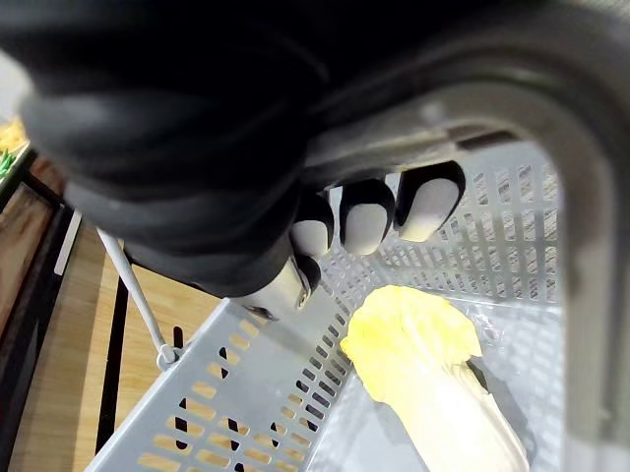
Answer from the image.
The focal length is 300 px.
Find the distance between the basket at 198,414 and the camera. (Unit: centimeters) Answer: 20.8 cm
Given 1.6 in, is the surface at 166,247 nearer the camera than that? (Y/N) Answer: N
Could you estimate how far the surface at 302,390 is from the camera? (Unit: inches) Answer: 11.0 in
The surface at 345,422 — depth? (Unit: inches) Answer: 11.8 in
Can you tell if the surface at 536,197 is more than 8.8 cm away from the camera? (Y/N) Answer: Y
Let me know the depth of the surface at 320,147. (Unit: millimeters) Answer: 72 mm
